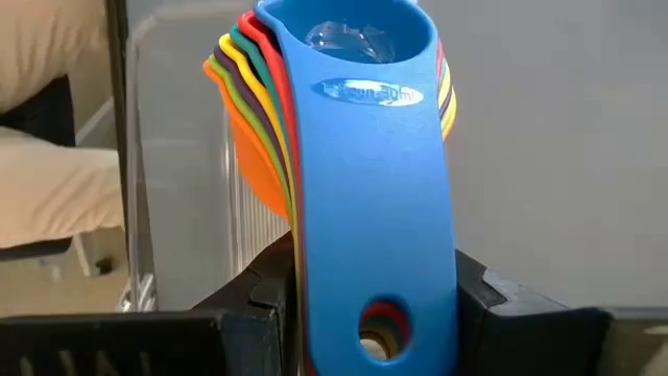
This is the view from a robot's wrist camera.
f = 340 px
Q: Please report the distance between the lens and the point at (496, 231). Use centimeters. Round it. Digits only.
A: 26
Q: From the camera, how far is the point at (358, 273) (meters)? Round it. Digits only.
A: 0.07
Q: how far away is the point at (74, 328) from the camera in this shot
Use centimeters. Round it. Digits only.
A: 4
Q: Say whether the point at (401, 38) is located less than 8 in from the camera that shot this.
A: Yes.
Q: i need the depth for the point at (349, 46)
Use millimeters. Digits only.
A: 97
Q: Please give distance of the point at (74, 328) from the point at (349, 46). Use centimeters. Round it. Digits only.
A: 9
